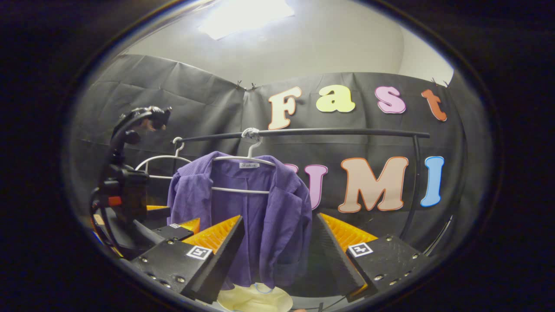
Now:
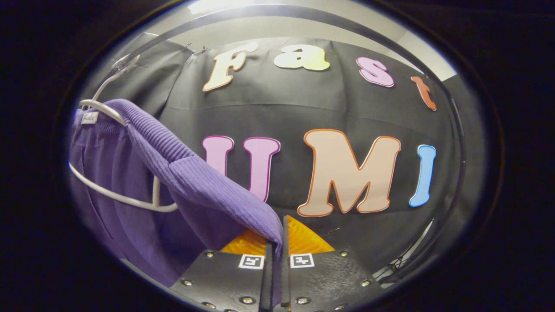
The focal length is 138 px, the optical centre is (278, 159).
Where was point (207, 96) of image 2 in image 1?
[273, 134]
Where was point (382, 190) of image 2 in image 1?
[396, 194]
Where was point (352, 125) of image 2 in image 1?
[372, 152]
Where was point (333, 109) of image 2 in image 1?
[358, 143]
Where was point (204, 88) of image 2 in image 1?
[269, 128]
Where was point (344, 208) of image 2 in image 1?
[369, 207]
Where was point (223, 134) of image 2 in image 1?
[290, 162]
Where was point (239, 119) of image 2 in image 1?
[300, 153]
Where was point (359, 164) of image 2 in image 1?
[376, 178]
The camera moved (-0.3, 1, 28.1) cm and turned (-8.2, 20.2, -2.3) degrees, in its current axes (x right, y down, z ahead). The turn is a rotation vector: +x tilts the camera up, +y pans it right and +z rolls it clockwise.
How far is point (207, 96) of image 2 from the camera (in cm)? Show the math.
In image 1: (273, 134)
Lens distortion: too large to triangulate
Estimated depth ≈ 49.0 cm
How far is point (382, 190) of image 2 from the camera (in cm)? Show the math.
In image 1: (396, 194)
Lens distortion: too large to triangulate
Estimated depth ≈ 35.8 cm
